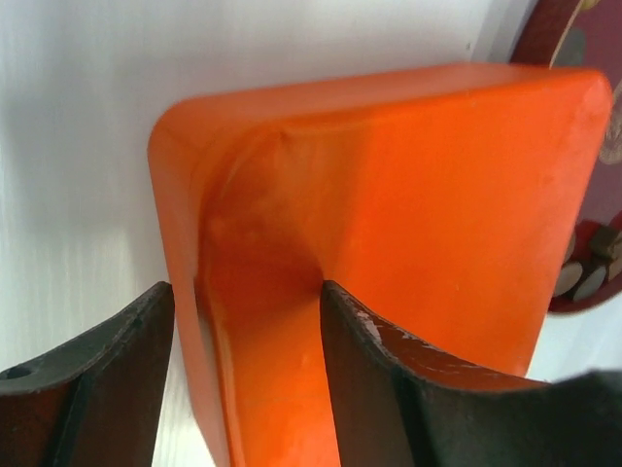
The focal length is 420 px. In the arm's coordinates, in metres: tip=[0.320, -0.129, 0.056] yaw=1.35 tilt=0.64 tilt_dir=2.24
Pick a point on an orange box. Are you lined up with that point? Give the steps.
Orange box: pixel (392, 184)
Going straight down, the gripper lands at: (246, 287)
Offset right in the image ~ 0.046 m
Offset up in the image ~ 0.037 m
Image right, in the arm's axes = (cos(yaw), sin(yaw)) = (cos(1.35), sin(1.35)) = (0.219, 0.976)
Image up, in the arm's axes = (-sin(yaw), cos(yaw)) = (-0.976, 0.219)
Move = offset right * image right + offset up * image up = 0.046 * (0.219, 0.976) + 0.037 * (-0.976, 0.219) = (-0.026, 0.053) m
Goal = tip + move = (0.320, -0.129) + (-0.026, 0.053) = (0.294, -0.076) m
Distance to move = sqrt((-0.026)**2 + 0.053**2) = 0.059 m
Lined up (within 0.02 m)? 0.059 >= 0.02, so no
